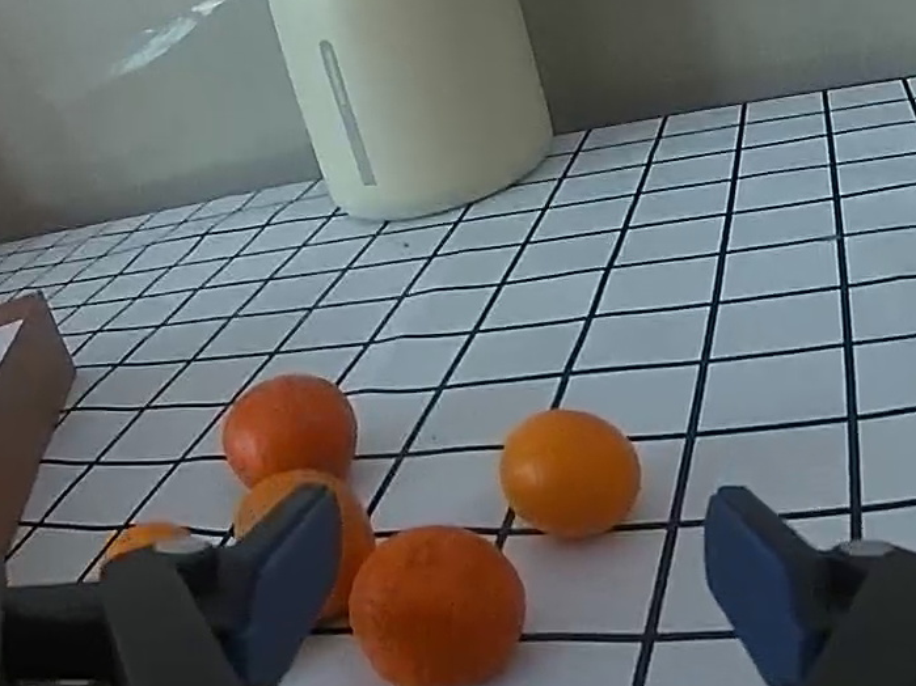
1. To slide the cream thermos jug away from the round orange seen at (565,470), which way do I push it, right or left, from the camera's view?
left
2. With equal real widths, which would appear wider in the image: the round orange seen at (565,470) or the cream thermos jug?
the round orange
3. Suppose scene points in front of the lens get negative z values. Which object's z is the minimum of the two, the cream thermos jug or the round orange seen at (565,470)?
the cream thermos jug
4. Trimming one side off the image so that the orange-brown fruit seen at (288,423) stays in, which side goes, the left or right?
right
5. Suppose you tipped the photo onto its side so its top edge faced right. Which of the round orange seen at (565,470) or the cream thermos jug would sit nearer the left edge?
the round orange
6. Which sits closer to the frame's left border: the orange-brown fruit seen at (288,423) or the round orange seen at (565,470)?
the orange-brown fruit
